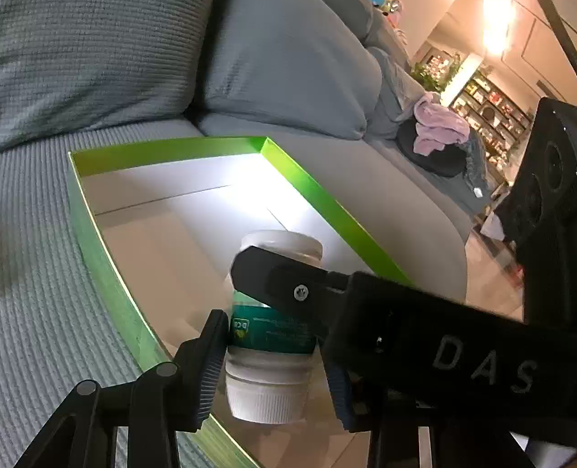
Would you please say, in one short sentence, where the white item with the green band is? The white item with the green band is between the black gripper fingers, in the open box.
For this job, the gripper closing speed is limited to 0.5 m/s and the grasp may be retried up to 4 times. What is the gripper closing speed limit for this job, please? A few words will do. 0.5 m/s
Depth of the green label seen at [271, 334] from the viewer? About 9.4 cm
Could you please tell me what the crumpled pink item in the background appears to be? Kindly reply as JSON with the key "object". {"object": "cloth"}
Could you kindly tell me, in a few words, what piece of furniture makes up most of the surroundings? A grey cushioned sofa
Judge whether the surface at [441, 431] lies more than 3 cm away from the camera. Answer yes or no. Yes
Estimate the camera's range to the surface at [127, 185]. About 19.7 cm
